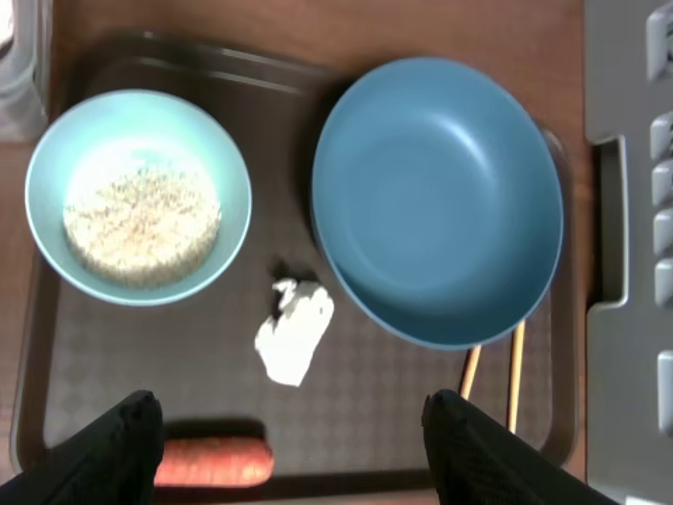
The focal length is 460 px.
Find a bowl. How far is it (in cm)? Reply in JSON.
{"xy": [124, 125], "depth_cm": 27.1}
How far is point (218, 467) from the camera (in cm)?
26.8
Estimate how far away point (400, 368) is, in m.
0.338
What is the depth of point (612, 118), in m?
0.401
